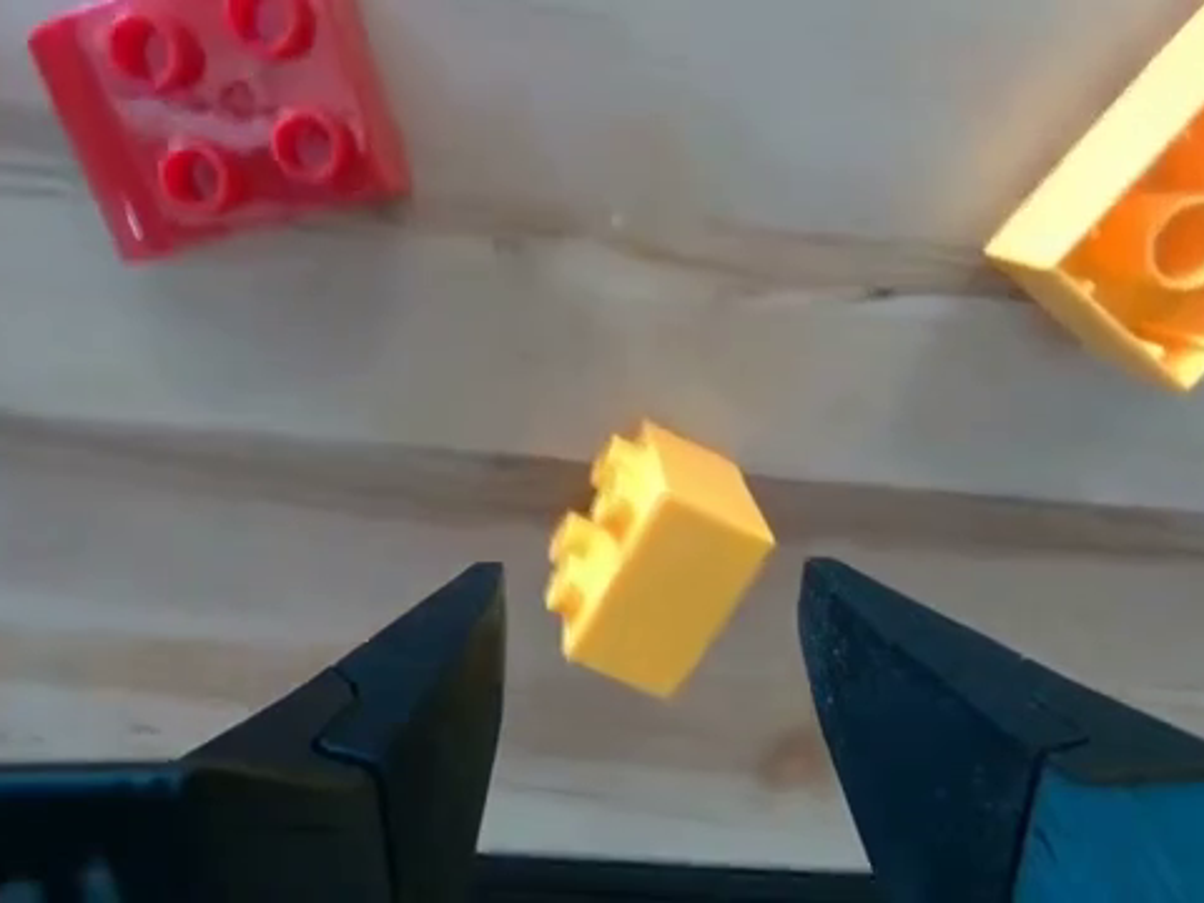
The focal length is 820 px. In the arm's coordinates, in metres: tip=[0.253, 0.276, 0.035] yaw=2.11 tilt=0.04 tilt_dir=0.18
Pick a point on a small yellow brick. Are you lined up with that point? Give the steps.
Small yellow brick: pixel (660, 553)
Going straight down, the gripper lands at: (656, 552)
Error right in the picture ≈ 0.001 m
Error up in the picture ≈ -0.001 m
Picture right, in the arm's axes = (cos(yaw), sin(yaw)) = (cos(2.11), sin(2.11)) = (-0.513, 0.858)
Picture up, in the arm's axes = (-sin(yaw), cos(yaw)) = (-0.858, -0.513)
Move = error right * picture right + error up * picture up = 0.001 * (-0.513, 0.858) + (-0.001) * (-0.858, -0.513) = (0.000, 0.001) m
New position = tip + move = (0.253, 0.276) + (0.000, 0.001) = (0.253, 0.277) m
Distance to move = sqrt(0.000^2 + 0.001^2) = 0.001 m
Lined up (within 0.02 m)? 0.001 < 0.02, so yes
